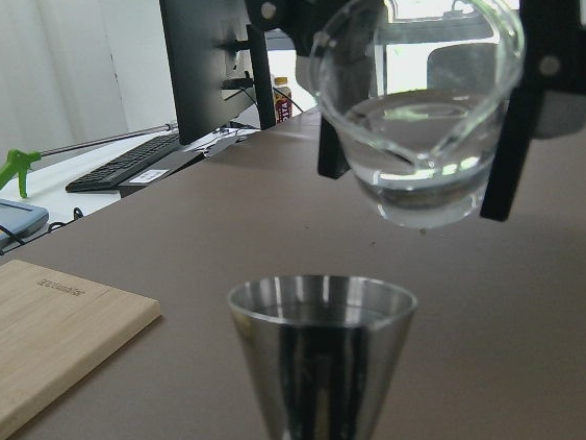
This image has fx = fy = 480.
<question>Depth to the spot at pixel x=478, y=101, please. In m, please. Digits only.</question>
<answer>0.115</answer>
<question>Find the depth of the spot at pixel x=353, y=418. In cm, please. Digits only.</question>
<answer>11.3</answer>
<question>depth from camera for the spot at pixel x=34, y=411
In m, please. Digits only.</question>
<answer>0.362</answer>
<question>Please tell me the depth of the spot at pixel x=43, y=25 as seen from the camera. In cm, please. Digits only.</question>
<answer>227.1</answer>
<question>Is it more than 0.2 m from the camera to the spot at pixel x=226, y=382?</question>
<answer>Yes.</answer>
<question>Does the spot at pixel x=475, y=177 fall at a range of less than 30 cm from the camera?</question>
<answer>Yes.</answer>
